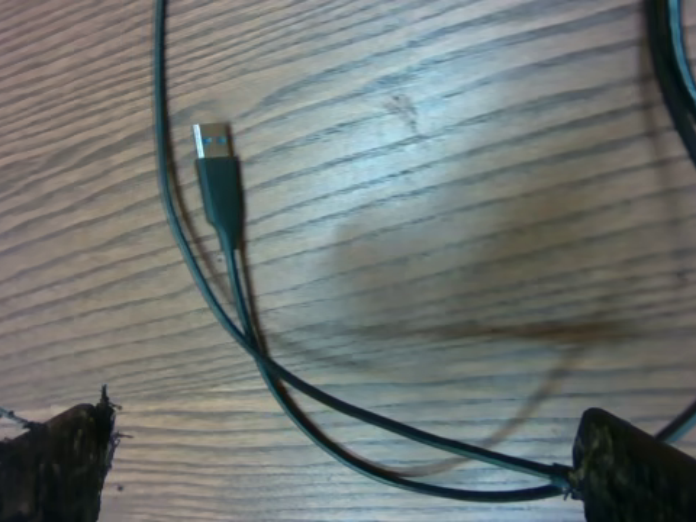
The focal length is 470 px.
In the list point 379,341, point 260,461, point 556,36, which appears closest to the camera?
point 556,36

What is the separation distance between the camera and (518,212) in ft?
0.540

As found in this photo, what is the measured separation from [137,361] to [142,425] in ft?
0.109

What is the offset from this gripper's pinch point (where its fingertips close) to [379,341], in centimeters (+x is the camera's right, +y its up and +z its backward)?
(1.3, 0.2, -9.2)

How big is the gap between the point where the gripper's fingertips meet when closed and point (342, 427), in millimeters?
111

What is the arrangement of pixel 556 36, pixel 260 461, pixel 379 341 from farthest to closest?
1. pixel 260 461
2. pixel 379 341
3. pixel 556 36

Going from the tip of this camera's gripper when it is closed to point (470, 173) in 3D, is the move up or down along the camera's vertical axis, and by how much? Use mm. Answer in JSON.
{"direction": "up", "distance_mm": 65}

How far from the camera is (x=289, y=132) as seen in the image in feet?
0.585

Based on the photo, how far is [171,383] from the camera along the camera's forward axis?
0.710ft

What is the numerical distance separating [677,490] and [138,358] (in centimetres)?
21.0

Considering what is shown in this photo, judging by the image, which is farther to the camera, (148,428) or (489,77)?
(148,428)

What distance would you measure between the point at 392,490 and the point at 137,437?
12.6 cm

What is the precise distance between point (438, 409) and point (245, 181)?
4.67 inches

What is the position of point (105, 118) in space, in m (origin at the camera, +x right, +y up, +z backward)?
(-0.102, 0.060, -0.196)

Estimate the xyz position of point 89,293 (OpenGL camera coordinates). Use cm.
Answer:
(-12.0, -1.5, -21.7)

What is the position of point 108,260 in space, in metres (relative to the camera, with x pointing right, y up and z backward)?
(-0.108, 0.000, -0.210)

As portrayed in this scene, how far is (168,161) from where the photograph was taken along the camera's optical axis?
19.3 cm

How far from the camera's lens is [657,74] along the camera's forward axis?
0.146 meters

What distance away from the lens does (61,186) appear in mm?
208

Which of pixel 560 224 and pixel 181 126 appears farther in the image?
pixel 181 126

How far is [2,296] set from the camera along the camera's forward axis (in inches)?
9.07

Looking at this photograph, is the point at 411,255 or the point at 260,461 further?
the point at 260,461

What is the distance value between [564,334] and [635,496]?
0.098m

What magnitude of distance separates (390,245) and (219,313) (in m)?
0.079

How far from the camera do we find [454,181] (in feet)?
0.550

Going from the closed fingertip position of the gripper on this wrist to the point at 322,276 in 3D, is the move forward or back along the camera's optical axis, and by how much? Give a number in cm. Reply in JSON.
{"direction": "forward", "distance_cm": 9.2}

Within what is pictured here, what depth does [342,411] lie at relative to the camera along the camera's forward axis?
0.648ft
